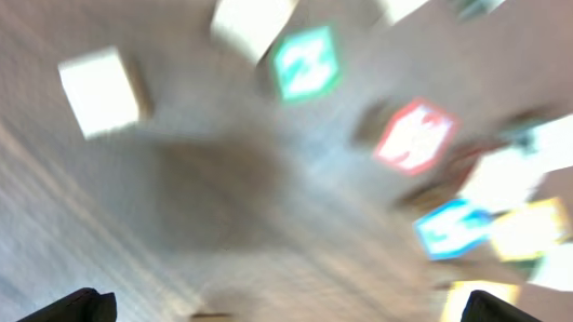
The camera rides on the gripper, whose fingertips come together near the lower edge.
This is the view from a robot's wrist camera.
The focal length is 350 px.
### how far is the whitish wooden cube at pixel (x=102, y=90) off the gripper centerline, left or right?
Left 8.4 centimetres

### need the TCP aimed at the whitish wooden cube at pixel (x=102, y=90), camera frame up or down?
Up

### Still short of the whitish wooden cube at pixel (x=102, y=90) after the jaws advance 20 centimetres straight ahead?
No

